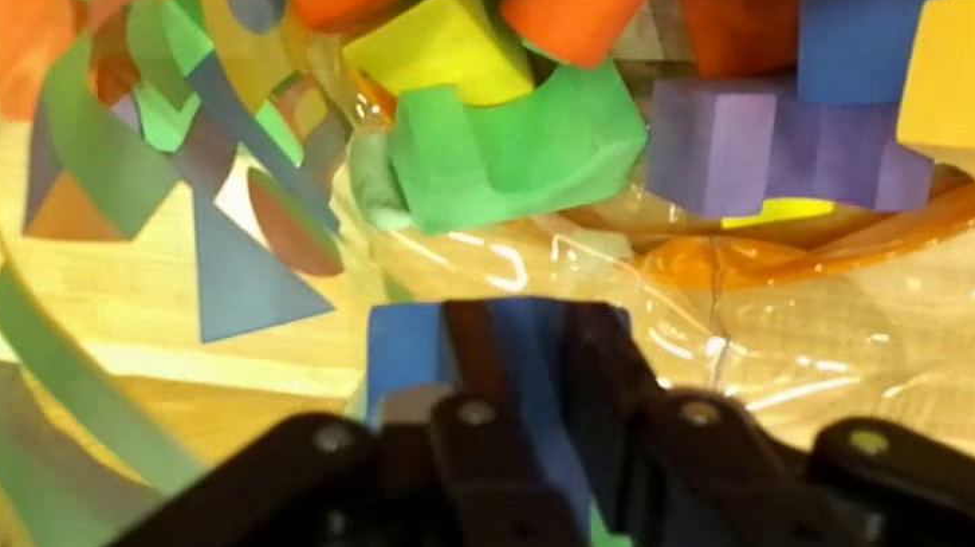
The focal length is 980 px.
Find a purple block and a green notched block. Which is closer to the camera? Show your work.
Purple block: at (710, 144), depth ≈ 28.0 cm
Green notched block: at (518, 148), depth ≈ 31.3 cm
Compare the depths: 28.0 < 31.3
Answer: purple block
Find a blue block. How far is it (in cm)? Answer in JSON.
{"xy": [405, 338], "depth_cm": 16.5}
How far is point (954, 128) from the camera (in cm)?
23.3
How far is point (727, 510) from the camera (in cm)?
10.0
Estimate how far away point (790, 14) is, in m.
0.30
